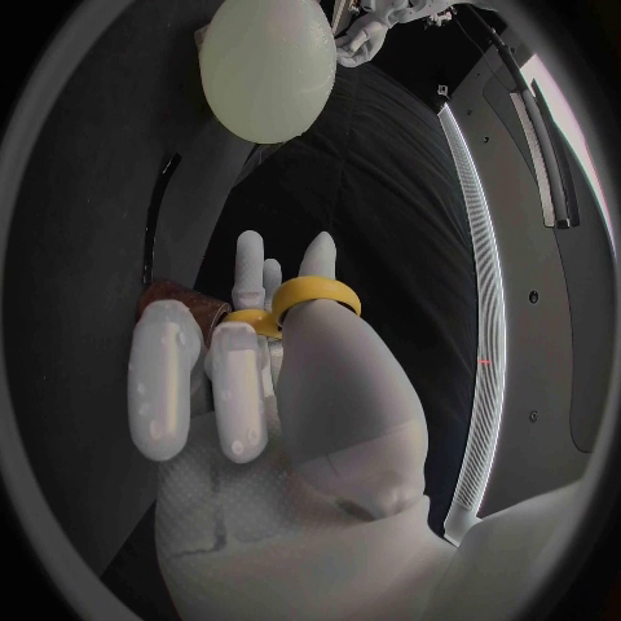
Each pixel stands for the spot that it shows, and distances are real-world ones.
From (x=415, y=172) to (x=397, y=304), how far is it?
2.923 ft

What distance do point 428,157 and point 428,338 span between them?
1302 mm

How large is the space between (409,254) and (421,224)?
247 mm

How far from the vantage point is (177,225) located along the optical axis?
211 millimetres

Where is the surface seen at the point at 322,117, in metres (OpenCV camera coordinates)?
(0.112, -0.988, 0.855)

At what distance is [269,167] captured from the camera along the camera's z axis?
0.717 meters

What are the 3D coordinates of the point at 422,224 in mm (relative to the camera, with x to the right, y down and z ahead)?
(752, -439, 923)

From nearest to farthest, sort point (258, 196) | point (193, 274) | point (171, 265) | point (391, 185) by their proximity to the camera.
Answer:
point (171, 265), point (193, 274), point (258, 196), point (391, 185)

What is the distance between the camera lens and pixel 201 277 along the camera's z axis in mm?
586

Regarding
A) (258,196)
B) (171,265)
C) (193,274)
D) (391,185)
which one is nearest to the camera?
(171,265)

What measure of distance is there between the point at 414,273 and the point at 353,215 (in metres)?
0.432

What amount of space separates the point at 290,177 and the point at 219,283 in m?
0.507

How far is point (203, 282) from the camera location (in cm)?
59.3

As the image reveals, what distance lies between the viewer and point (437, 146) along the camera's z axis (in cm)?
118.9

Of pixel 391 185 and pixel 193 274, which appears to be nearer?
pixel 193 274

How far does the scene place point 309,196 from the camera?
74.7 centimetres

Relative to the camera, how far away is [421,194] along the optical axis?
3.159 feet

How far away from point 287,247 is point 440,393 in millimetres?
1094

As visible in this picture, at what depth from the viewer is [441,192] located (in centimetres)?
104.4

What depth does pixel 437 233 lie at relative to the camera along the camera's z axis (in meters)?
0.954

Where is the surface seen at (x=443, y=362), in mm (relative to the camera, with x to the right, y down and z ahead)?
(843, 261, 852)
